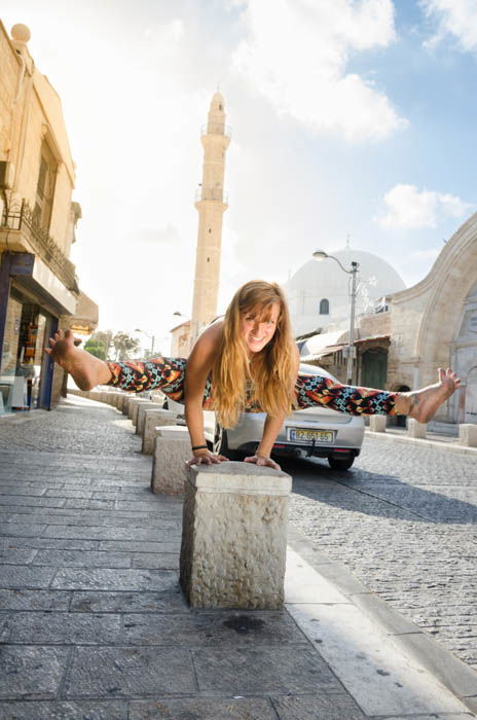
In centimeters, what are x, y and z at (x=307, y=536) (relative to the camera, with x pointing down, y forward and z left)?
(146, 437, -58)

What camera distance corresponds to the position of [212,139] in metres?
46.7

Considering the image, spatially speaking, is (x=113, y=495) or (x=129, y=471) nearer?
(x=113, y=495)

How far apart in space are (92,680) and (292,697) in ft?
2.32

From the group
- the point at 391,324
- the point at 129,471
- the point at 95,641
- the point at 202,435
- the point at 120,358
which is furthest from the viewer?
the point at 120,358

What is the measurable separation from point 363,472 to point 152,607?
20.9 feet

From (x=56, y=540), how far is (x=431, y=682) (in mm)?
2499

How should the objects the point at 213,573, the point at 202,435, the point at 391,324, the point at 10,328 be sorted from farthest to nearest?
the point at 391,324, the point at 10,328, the point at 202,435, the point at 213,573

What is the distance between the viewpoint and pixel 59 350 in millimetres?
2916

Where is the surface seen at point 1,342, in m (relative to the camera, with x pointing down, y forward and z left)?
(-0.41, 11.98, 5.39)

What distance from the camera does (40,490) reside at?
517cm

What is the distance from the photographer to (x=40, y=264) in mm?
12984

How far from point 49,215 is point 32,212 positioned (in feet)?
14.3

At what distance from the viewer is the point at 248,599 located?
8.68ft

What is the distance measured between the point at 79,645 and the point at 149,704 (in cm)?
51

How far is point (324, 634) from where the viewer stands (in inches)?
94.0

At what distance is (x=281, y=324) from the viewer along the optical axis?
3135 mm

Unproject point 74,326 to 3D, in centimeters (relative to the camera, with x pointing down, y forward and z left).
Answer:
(-151, 2383, 742)

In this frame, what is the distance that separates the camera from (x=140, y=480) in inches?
242

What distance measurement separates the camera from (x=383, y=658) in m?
2.20

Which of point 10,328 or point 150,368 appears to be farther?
point 10,328

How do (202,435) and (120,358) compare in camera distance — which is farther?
(120,358)

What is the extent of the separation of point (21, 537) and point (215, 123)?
1926 inches
